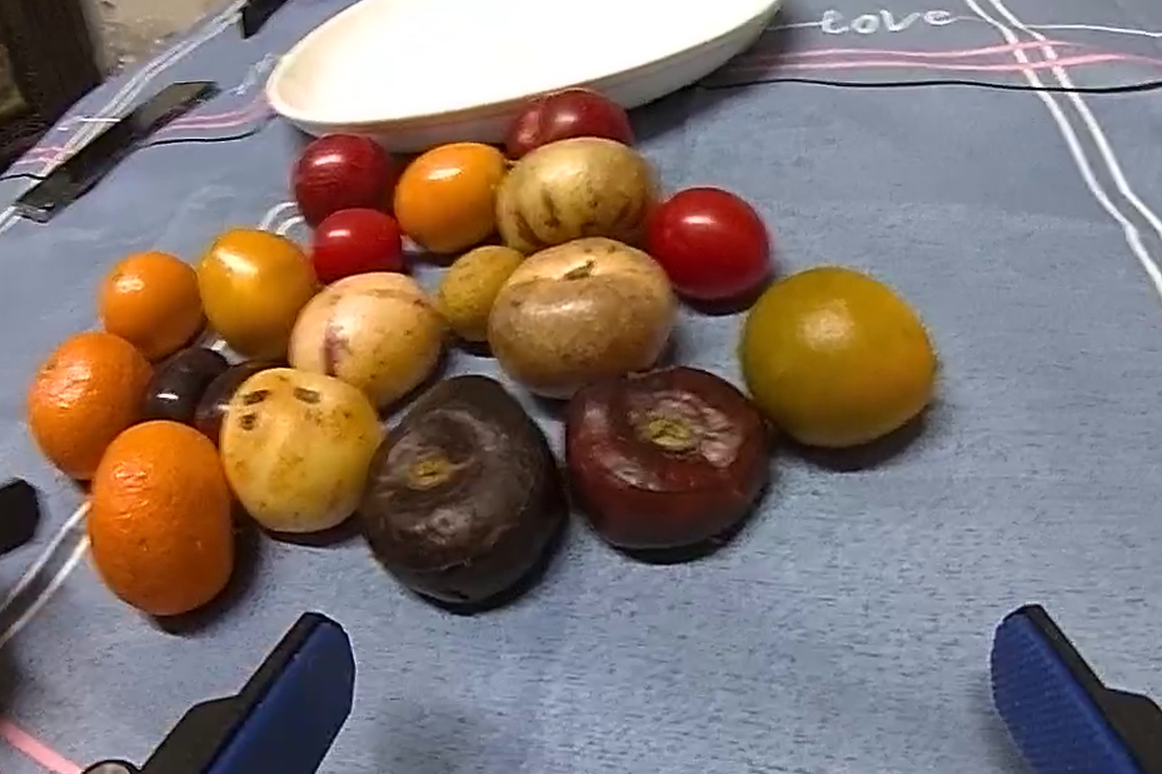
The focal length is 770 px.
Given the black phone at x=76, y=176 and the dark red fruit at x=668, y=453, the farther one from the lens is the black phone.
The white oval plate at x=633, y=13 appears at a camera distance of 0.365 m.
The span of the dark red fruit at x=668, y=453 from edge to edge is 0.040 m.
